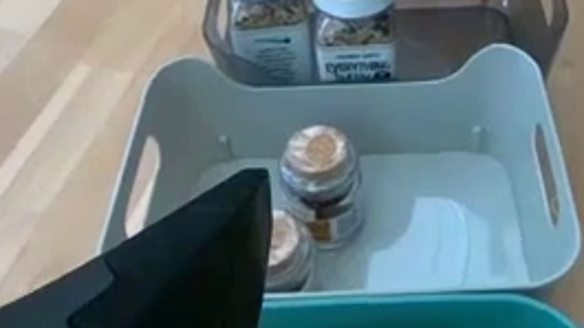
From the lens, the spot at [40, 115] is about 47.7 cm away.
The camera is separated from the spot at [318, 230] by 36.7 cm.
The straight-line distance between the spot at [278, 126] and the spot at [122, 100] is 13.0 cm.
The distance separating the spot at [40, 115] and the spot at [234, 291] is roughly 41.9 cm.
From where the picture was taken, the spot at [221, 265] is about 8.5 cm away.
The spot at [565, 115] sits 42.5 cm from the camera.
